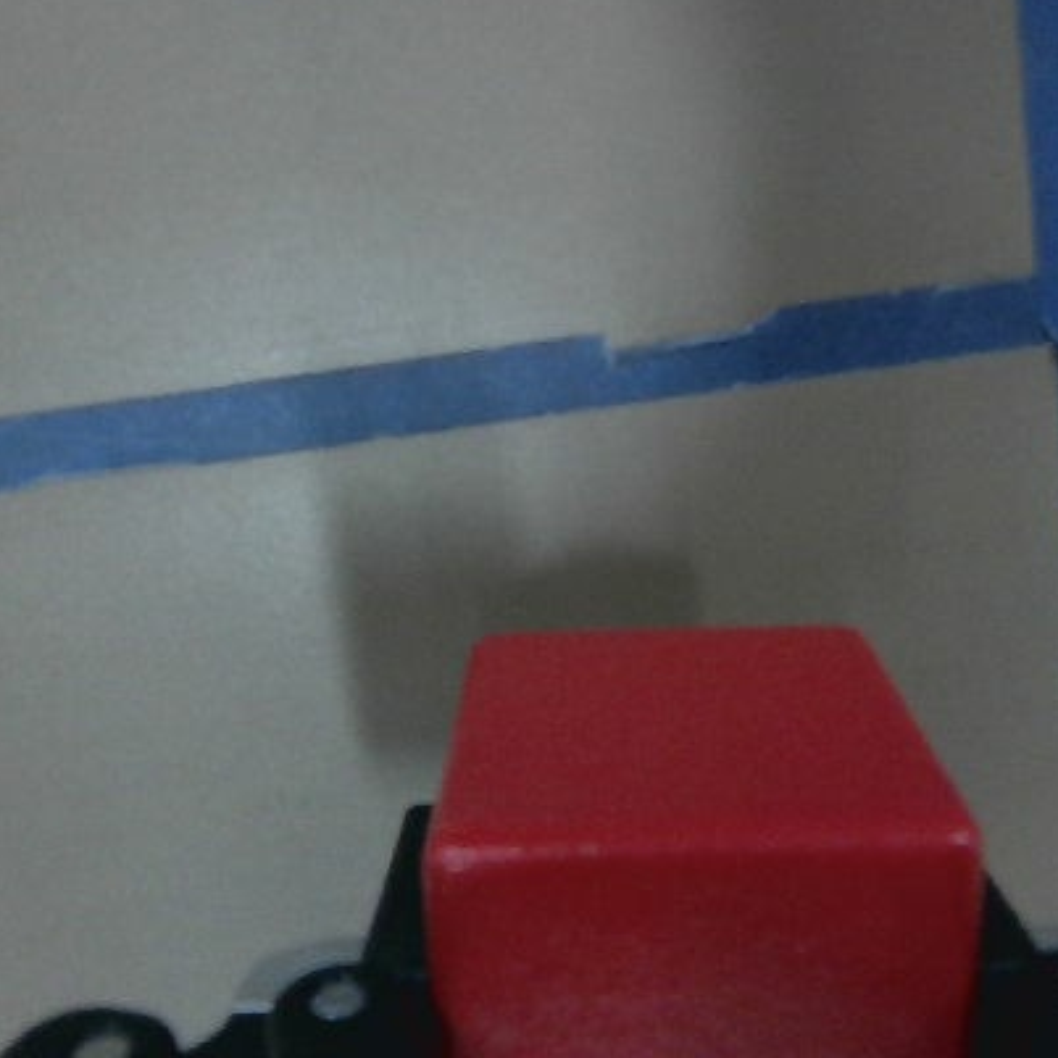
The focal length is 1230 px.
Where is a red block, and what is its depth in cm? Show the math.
Position in the image: (706, 840)
Edge pixels: (430, 843), (977, 843)
Size in the image = 977 - 430 = 547 px
True size ~ 5.0 cm
Distance = focal length * true size / size in the image = 1230 * 5.0 / 547 = 11.2 cm
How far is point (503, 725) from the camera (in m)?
0.13
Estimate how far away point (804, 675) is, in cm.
13.9
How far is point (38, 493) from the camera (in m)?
0.16
